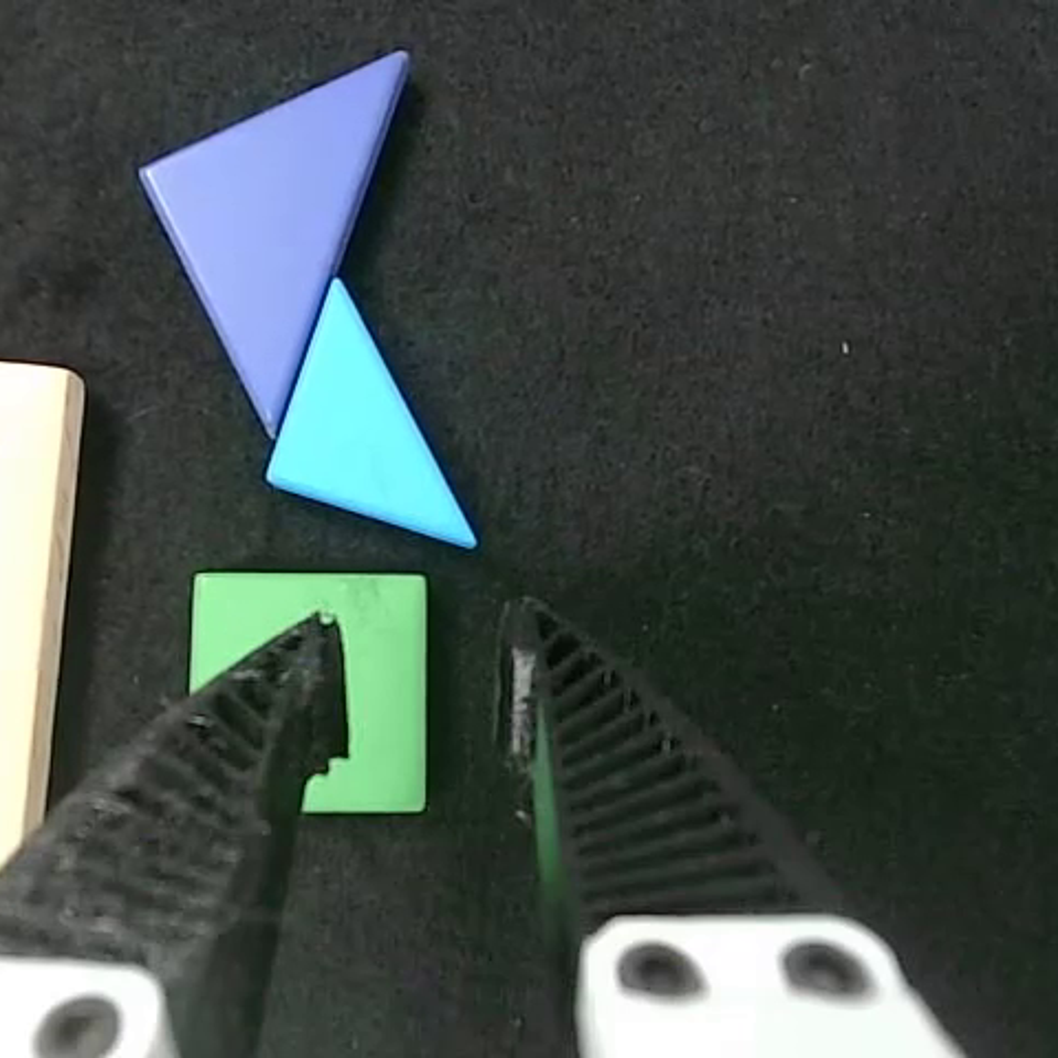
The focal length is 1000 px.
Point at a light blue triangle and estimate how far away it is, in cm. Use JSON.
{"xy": [360, 439], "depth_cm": 15.9}
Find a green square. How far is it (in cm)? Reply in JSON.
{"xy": [384, 686], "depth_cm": 15.4}
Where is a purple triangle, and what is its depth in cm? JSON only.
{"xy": [274, 212], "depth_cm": 16.2}
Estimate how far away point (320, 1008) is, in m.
0.15
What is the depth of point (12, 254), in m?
0.17
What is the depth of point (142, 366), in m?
0.17
